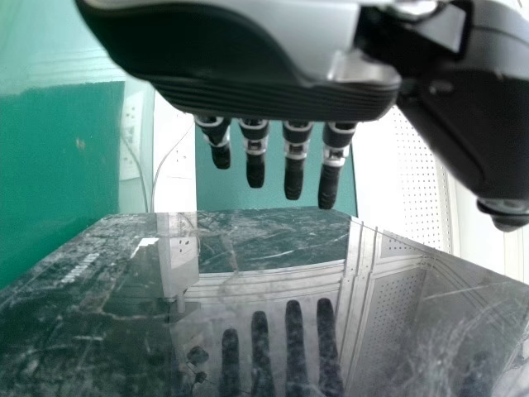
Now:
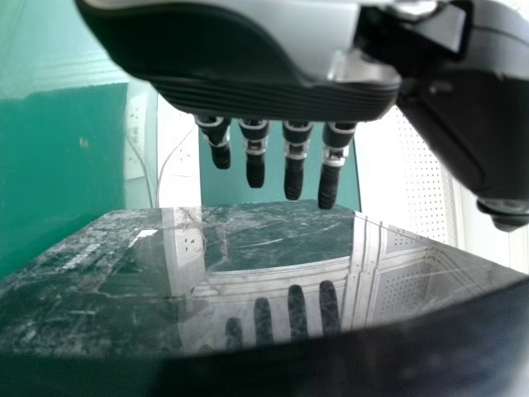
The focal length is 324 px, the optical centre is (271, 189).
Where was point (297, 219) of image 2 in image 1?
[304, 228]
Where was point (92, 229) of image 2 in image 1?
[90, 236]
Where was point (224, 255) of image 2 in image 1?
[234, 269]
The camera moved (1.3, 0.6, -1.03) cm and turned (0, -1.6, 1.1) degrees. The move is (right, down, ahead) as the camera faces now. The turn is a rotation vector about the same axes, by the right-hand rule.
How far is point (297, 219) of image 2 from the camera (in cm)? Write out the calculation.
In image 1: (304, 228)
Lens distortion: small
With the camera's turn undone = (304, 228) rotated by (0, 1.6, -1.1) degrees = (314, 227)
Shift in x = 314 - 297 = 17 px
Pixels from centre = 314 - 271 = 43 px
Depth = (focal length * move right - pixels from centre * move ahead) / shift = (324 * 1.3 - 43 * (-1.03)) / 17 = (421.2 - (-44.29)) / 17 = 465.49 / 17 = 27.4 cm
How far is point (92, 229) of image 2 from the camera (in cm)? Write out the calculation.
In image 1: (90, 236)
Lens distortion: too large to triangulate
Depth by eye: about 25.2 cm
